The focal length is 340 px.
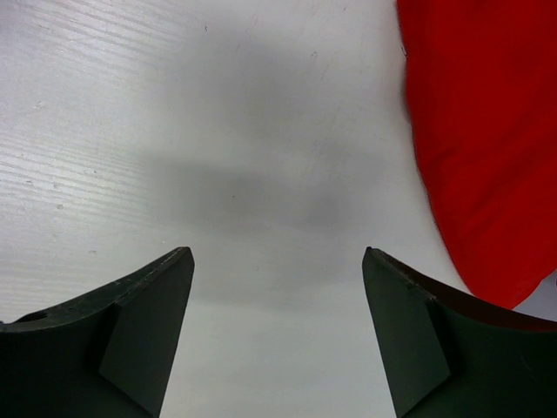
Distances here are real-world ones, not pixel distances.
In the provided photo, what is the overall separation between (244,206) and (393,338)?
11.6 cm

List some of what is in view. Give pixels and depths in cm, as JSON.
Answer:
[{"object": "red t-shirt", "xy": [479, 131], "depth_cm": 19.1}]

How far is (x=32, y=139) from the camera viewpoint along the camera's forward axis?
16.0cm

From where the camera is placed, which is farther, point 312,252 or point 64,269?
point 312,252

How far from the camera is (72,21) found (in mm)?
148

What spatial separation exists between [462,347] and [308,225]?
152mm

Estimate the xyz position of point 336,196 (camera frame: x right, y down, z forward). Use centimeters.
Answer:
(3.8, -0.7, 21.5)

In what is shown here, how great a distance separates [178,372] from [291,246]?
0.387ft

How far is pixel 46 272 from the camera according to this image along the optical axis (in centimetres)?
18.4

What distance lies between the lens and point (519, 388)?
55 millimetres

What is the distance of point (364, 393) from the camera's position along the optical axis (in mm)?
297

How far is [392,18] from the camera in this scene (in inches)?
7.21

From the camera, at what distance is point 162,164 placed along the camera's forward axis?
18.0cm

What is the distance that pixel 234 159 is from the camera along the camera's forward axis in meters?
0.189

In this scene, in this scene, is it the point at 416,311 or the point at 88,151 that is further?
the point at 88,151

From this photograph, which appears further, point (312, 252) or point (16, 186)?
point (312, 252)

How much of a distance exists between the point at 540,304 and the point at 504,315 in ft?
1.025

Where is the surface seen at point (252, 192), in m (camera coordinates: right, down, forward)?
(-0.013, -0.009, 0.199)
